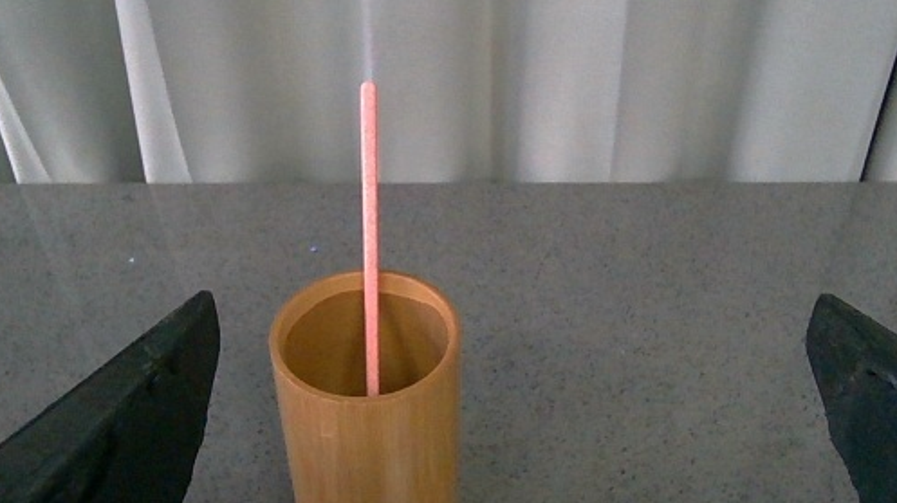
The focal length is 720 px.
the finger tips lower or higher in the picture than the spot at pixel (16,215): lower
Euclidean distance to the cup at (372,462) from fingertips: 8.8 in
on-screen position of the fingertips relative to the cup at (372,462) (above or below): above
